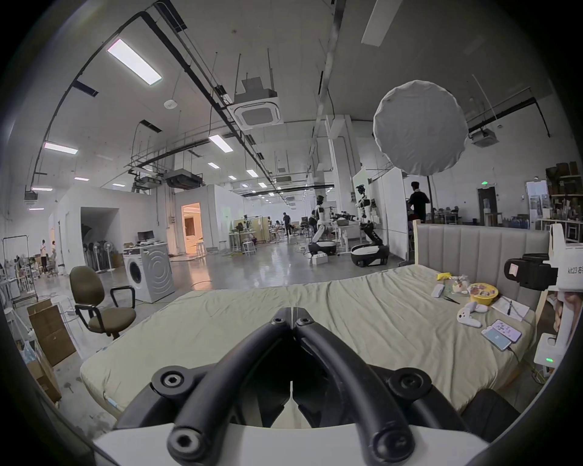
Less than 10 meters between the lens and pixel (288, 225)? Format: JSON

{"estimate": true}

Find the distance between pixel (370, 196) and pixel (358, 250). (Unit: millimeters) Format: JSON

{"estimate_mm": 2177}

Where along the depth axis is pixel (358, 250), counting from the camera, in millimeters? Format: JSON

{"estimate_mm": 3072}

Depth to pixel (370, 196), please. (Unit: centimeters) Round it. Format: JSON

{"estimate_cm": 446}

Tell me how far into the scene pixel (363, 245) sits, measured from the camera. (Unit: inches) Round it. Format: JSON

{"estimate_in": 125}

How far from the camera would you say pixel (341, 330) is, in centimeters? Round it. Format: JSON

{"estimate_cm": 63}

